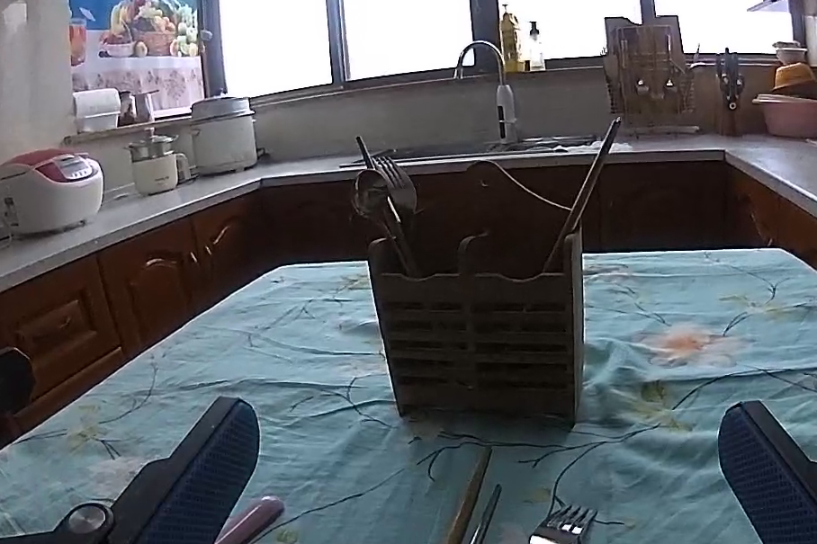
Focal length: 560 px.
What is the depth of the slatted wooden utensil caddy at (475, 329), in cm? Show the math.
Real size ≈ 13.8 cm
Edge pixels: (381, 332), (582, 327)
Size in pixels = √((582 - 381)² + (332 - 327)²) = 201 px
Depth = focal length · real size / size in pixels = 560 · 13.8 / 201 = 38.4 cm
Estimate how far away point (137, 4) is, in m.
1.695
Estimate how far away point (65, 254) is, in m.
0.904
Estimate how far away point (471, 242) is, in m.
0.360
